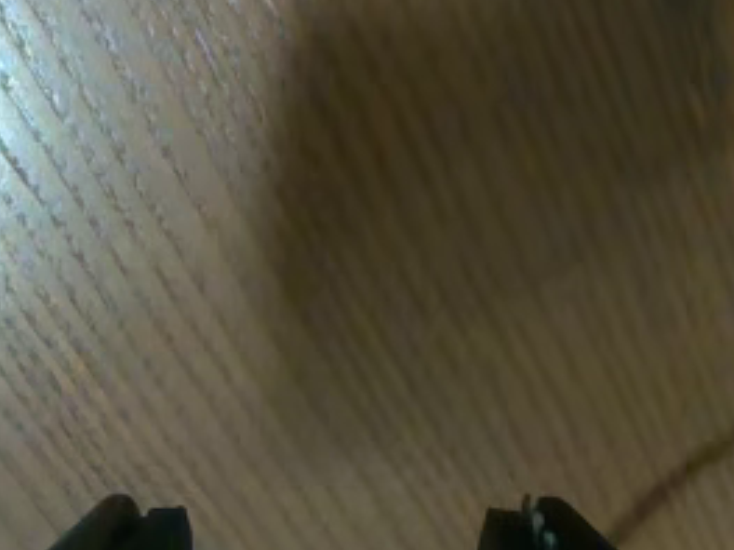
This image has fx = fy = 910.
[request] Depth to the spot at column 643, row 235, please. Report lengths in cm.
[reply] about 14.2 cm
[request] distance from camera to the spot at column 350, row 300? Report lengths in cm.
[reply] about 13.8 cm
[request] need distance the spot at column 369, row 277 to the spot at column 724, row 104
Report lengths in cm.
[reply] about 5.9 cm
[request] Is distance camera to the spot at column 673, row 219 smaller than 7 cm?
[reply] no
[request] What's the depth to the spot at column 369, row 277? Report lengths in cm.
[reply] about 13.7 cm
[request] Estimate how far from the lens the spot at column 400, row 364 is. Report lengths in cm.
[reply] about 14.4 cm
